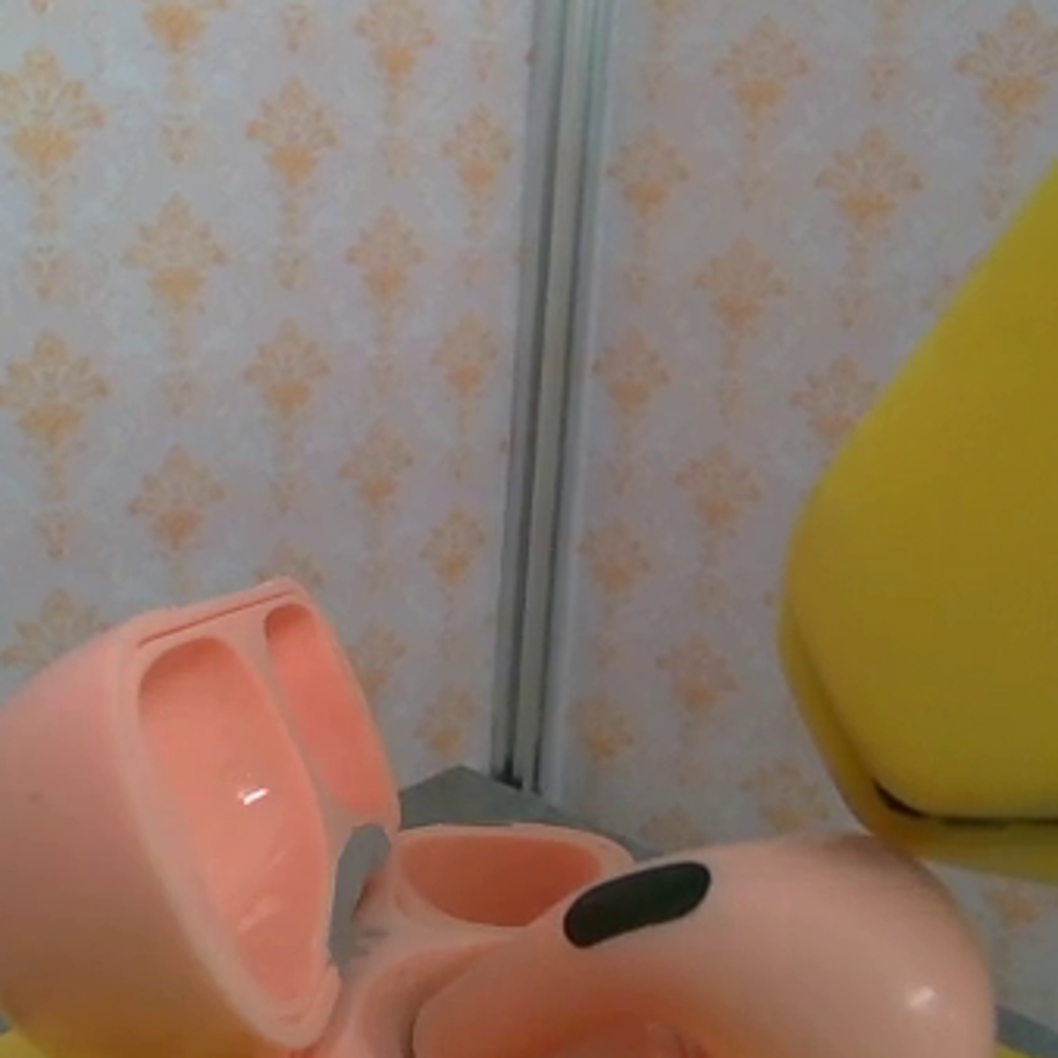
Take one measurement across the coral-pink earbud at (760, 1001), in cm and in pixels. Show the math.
Physical size ≈ 2.9 cm
Opposite edges: (427, 1001), (993, 1001)
Apparent size = 993 - 427 = 566 px
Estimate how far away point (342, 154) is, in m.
0.67
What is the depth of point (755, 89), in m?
0.70
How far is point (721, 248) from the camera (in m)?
0.73
